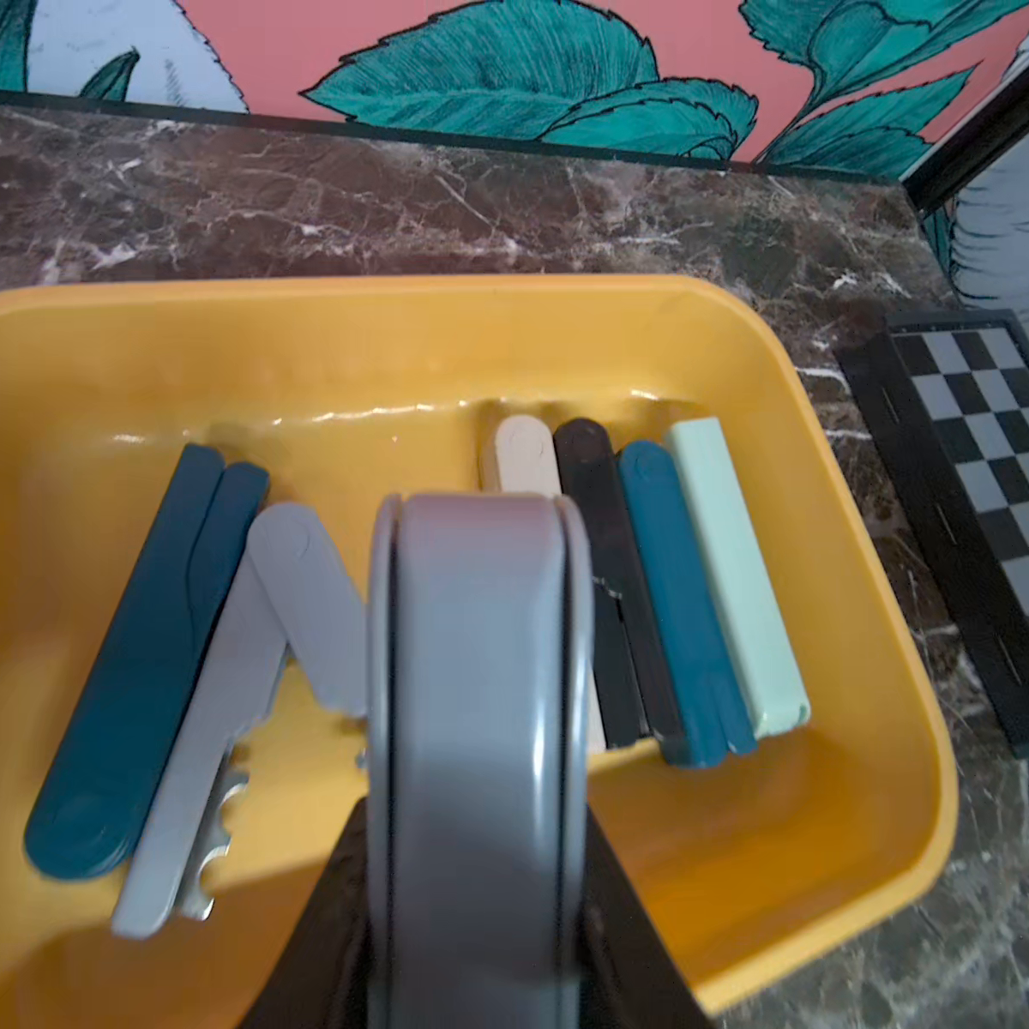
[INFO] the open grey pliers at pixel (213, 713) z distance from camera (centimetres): 20.3
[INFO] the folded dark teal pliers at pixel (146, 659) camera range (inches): 7.9
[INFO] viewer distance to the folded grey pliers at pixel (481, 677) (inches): 2.7
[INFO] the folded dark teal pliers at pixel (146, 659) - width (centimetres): 3.3
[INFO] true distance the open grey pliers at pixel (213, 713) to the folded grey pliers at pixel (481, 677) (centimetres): 17.0
